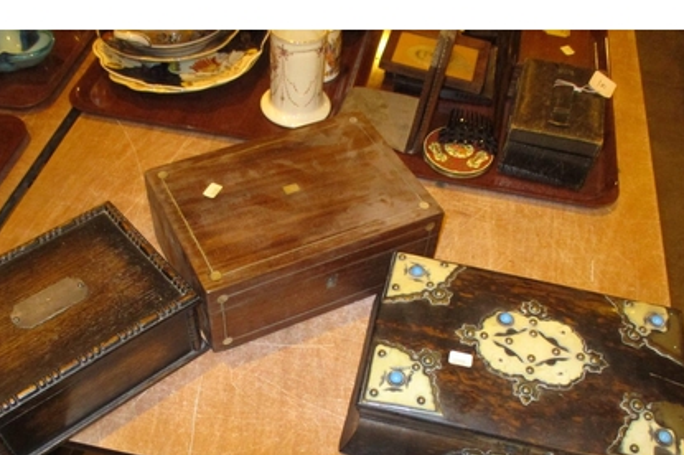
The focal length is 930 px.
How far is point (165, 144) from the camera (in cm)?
117.4
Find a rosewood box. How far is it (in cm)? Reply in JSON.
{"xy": [524, 389], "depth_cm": 90.0}
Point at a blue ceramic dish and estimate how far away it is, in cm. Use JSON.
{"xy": [2, 60], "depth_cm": 122.3}
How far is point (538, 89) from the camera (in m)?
1.124
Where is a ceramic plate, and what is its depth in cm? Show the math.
Position in the image: (187, 68)
Endpoints: (109, 75), (257, 58)
Apparent size = sqrt((257 - 109)^2 + (75 - 58)^2) = 149 px
Real size ≈ 19.2 cm
Depth = focal length * real size / apparent size = 930 * 19.2 / 149 = 119.8 cm
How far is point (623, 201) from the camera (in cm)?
115.0
